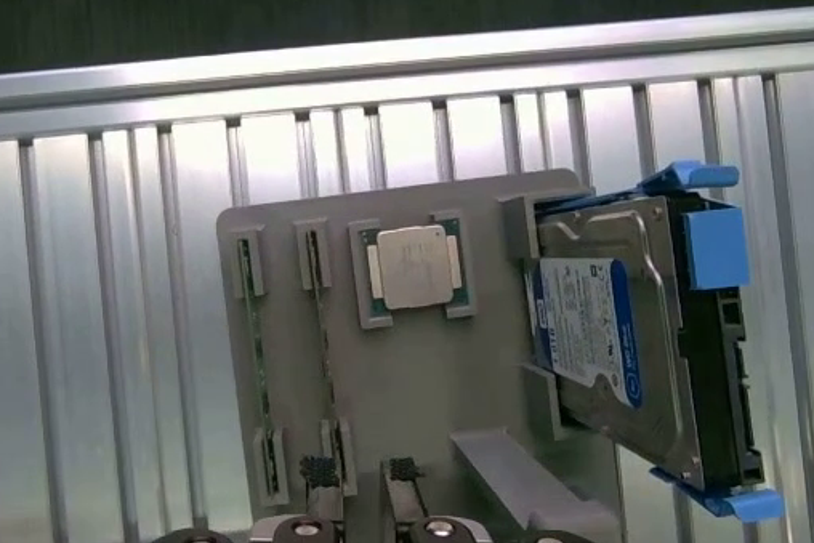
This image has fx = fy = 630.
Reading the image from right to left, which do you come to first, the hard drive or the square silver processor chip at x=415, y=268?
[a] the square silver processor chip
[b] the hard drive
[b] the hard drive
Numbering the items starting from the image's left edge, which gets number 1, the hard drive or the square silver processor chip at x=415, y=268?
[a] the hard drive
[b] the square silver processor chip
[b] the square silver processor chip
